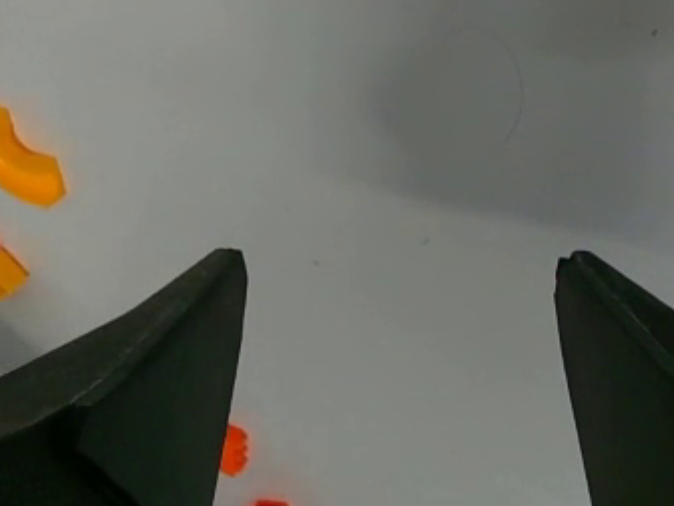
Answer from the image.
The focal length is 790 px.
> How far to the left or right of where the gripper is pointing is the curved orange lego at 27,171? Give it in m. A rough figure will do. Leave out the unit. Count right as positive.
-0.13
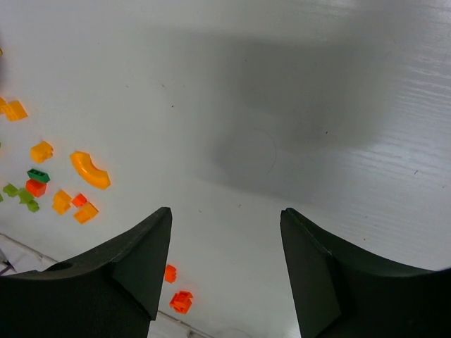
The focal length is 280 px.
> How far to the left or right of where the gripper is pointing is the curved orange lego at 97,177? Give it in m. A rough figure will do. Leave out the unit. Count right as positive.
-0.12
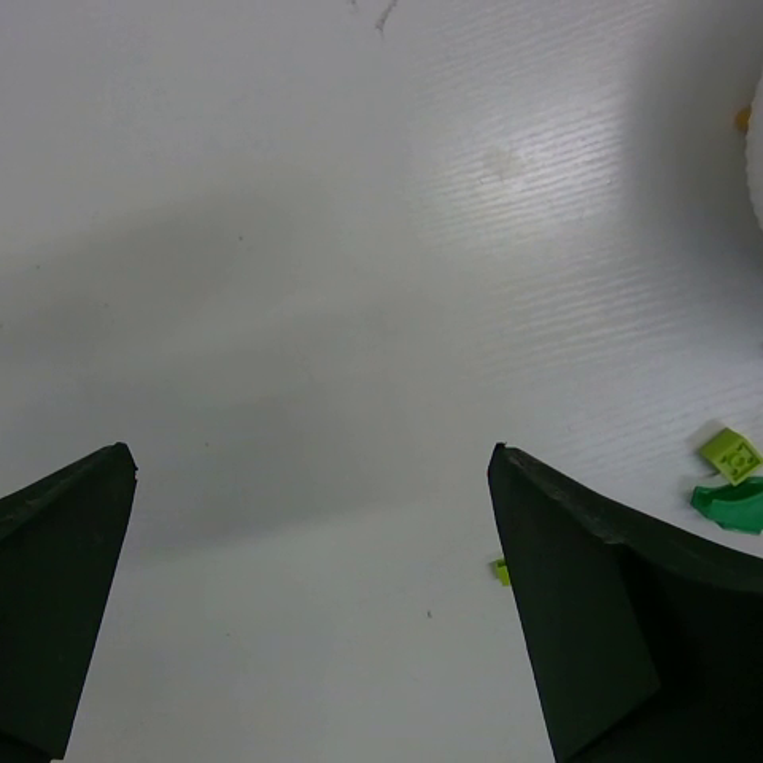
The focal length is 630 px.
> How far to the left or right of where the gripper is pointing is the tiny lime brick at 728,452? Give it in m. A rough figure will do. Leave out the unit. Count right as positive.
+0.17
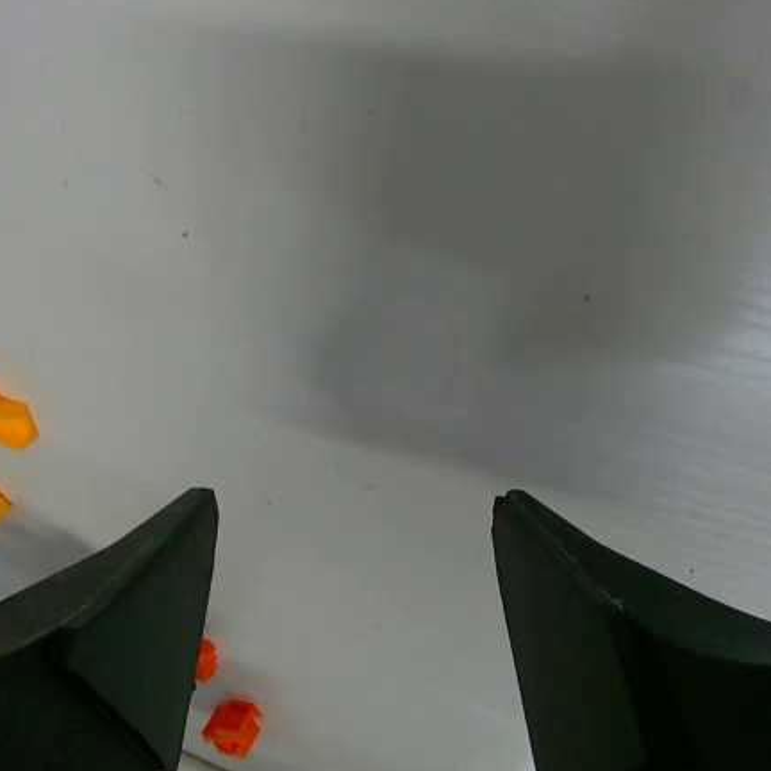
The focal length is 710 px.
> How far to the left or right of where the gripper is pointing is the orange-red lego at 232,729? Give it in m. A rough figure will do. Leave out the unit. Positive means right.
-0.06
